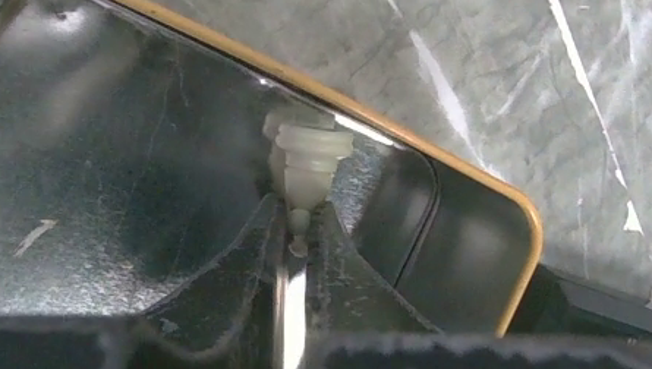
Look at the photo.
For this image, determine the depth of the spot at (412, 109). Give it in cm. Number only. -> 16.3
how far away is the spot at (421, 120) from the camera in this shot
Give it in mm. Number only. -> 164
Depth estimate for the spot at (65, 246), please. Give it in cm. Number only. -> 14.5
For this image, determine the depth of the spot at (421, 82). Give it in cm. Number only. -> 16.2
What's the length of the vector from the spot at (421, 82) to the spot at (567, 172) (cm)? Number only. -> 5.2
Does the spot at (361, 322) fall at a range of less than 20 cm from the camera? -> yes
